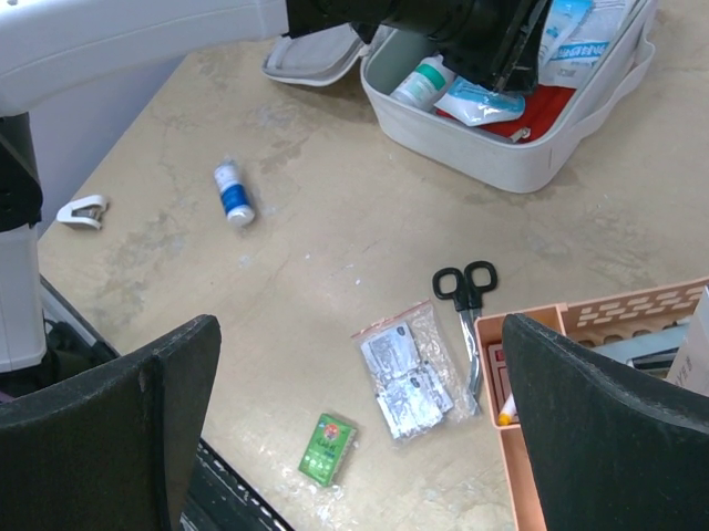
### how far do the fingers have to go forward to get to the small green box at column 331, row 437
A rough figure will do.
0.08 metres

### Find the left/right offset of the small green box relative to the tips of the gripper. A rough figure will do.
Left: 0.03 metres

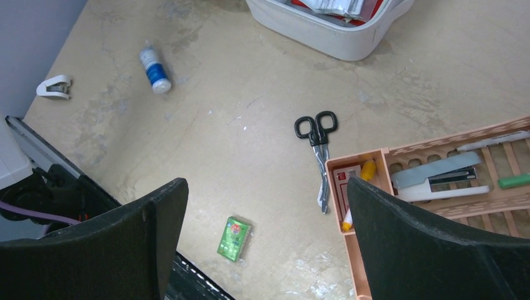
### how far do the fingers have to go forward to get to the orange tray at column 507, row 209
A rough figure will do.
0.04 metres

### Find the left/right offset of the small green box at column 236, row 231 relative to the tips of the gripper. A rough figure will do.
Left: 0.05 metres

